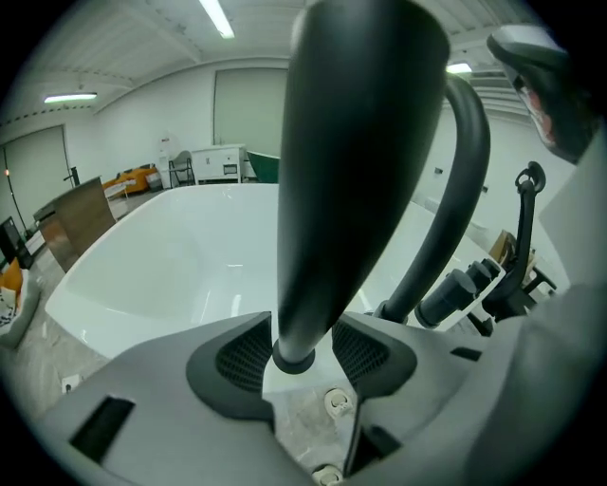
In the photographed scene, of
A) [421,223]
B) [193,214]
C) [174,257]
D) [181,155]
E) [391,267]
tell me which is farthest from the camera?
[181,155]

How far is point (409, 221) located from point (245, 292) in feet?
3.626

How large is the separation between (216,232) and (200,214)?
0.122m

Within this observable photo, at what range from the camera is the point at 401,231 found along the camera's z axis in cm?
86.8

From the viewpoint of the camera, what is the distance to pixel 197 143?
2449mm

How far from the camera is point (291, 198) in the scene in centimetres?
14.1

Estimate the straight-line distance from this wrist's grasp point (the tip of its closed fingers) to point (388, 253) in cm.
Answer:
101.0

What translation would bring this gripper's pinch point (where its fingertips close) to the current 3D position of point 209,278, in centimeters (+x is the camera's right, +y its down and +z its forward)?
(-51.0, 13.9, 56.7)

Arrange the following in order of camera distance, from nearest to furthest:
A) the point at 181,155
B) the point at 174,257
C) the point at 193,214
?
the point at 174,257 → the point at 193,214 → the point at 181,155

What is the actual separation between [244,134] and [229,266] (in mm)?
3290

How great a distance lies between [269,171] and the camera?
255.9cm

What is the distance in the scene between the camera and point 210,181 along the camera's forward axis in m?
2.795

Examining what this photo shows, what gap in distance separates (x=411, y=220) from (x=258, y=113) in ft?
11.616

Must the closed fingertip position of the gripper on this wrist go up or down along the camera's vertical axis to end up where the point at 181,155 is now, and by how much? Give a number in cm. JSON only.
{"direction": "up", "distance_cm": 206.0}

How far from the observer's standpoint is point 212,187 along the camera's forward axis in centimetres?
64.6

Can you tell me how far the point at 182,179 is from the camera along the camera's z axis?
8.971ft

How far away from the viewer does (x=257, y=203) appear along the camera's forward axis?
2.350 ft

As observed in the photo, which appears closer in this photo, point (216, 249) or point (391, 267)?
point (216, 249)

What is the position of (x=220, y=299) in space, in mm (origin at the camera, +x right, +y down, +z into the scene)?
(-418, 289, 642)

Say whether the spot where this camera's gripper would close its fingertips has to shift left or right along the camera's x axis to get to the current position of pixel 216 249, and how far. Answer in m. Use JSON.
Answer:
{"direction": "left", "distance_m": 0.476}

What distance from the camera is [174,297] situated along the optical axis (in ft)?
1.533

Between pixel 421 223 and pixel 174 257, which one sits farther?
pixel 421 223

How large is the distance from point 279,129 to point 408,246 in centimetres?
341.0

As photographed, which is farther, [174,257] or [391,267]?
[391,267]

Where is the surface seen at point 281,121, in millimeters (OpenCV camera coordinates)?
(-479, -2691, 2590)

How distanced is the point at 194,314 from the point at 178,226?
1.371ft

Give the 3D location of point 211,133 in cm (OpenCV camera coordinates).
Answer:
(-202.7, -244.2, 241.5)
